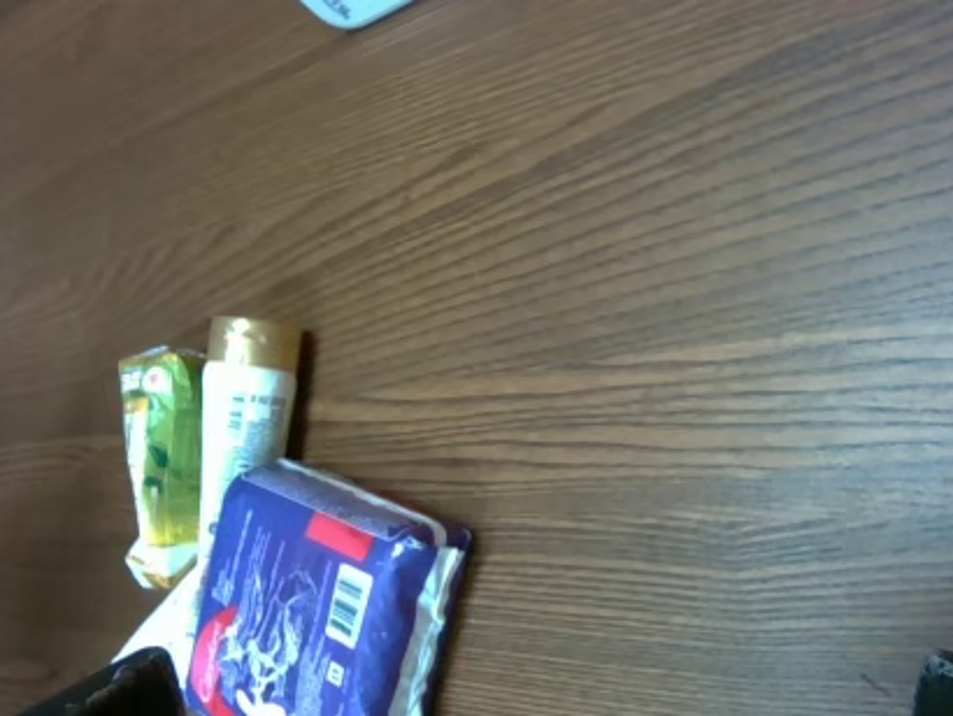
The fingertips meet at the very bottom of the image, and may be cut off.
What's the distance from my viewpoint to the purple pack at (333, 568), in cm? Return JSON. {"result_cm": 33.1}
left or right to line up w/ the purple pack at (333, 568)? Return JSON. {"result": "left"}
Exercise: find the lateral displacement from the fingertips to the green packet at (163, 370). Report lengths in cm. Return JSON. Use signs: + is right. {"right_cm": -21.5}
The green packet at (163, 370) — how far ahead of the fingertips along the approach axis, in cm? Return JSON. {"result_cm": 32.3}
